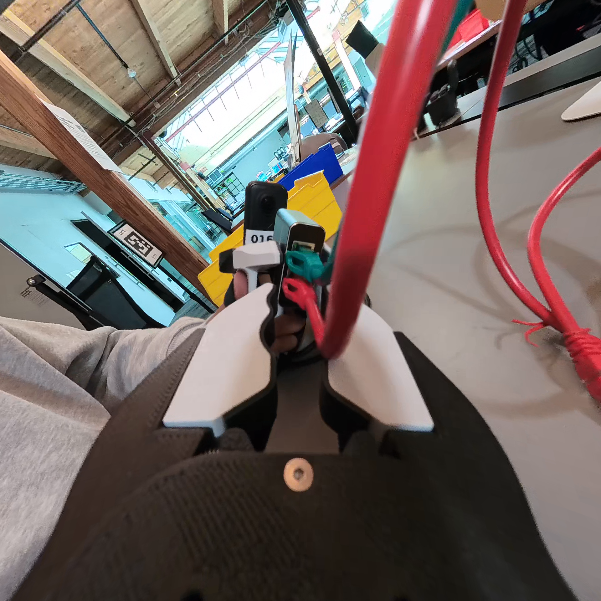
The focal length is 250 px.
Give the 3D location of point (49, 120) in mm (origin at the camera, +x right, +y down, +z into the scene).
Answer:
(-1426, -1022, 1433)

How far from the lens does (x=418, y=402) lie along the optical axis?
0.230 ft

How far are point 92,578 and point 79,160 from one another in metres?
2.18

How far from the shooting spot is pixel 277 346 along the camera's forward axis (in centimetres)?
23.2

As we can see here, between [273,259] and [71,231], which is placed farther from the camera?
[71,231]

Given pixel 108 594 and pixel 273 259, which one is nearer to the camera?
pixel 108 594

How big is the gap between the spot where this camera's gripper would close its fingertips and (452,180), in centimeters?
32.9

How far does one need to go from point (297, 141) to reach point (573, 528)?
1.34 metres

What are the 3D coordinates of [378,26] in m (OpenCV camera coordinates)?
(1.467, -5.121, 4.717)

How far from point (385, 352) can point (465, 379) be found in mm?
98

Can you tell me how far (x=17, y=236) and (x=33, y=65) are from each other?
6.799ft

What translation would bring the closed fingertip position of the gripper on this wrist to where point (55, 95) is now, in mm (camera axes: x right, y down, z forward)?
(-3543, -2960, 3507)

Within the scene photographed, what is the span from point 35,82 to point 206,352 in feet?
17.87

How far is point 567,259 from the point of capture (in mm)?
165

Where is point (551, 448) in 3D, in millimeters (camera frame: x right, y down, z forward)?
(108, 63, 108)

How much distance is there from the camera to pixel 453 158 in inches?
15.59

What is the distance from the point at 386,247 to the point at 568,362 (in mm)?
222

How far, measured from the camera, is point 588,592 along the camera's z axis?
8.0cm

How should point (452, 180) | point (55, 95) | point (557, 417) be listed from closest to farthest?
point (557, 417)
point (452, 180)
point (55, 95)

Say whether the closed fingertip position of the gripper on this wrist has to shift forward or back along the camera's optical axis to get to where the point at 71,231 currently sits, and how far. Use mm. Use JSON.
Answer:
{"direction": "forward", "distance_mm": 4166}

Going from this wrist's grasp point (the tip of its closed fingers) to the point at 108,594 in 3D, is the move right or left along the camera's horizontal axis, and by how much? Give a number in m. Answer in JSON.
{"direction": "left", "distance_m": 0.028}

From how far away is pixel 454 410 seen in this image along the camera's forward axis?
0.07 m

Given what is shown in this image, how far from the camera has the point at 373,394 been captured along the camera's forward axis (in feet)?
0.23

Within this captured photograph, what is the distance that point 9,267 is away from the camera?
3144 mm

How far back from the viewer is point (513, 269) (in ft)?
0.60

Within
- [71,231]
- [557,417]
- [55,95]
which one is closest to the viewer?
[557,417]

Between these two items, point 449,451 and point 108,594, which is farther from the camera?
point 449,451
